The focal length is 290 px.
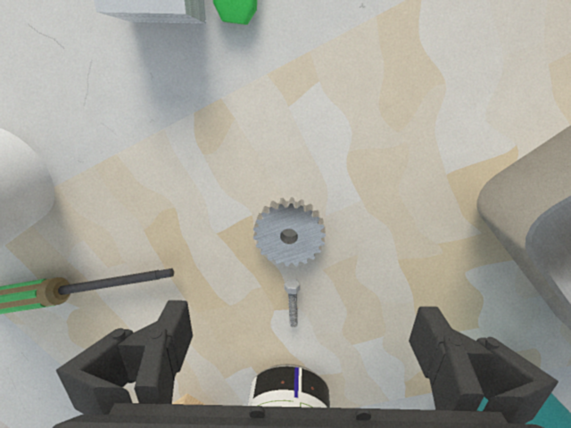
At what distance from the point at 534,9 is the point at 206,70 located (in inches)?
5.80

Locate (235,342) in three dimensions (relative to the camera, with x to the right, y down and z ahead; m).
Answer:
(-0.039, 0.102, 0.226)

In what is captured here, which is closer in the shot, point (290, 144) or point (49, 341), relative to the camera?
point (290, 144)

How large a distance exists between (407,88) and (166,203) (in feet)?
0.484

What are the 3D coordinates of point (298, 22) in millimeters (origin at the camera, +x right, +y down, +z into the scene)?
(6, -87, 130)

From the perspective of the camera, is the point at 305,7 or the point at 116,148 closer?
the point at 305,7

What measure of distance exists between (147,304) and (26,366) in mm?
156

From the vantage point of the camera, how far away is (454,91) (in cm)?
13.8

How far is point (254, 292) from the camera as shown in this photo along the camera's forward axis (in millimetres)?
202

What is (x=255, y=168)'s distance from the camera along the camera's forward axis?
16.2 centimetres

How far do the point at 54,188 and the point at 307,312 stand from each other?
18.3cm

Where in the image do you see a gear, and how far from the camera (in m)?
(292, 219), 0.165 m

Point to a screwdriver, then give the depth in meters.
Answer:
(62, 290), 0.196 meters

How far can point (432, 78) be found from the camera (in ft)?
0.446

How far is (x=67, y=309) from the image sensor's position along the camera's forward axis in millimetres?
223

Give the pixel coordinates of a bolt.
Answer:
[293, 300]

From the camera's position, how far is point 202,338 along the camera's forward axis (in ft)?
0.743

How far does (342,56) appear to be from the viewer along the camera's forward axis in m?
0.135

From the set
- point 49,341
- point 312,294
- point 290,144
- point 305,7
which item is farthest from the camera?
point 49,341

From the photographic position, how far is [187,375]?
249 mm
